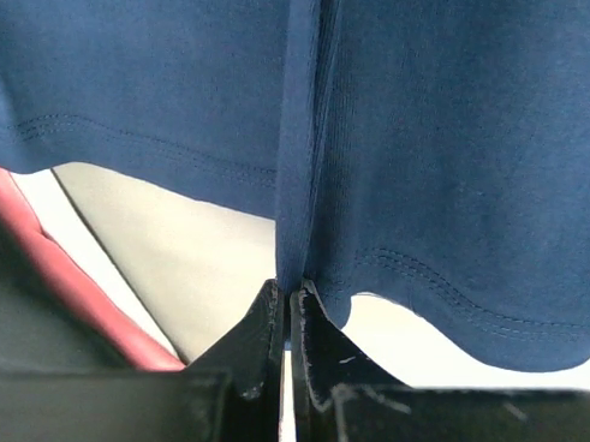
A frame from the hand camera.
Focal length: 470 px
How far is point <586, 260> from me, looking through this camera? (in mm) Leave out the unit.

138

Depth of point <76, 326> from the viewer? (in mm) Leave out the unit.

240

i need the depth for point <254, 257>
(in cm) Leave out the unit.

21.7

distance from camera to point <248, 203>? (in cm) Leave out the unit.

18.3

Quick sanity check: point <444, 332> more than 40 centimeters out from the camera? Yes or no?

No

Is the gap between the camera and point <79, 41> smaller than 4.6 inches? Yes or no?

No

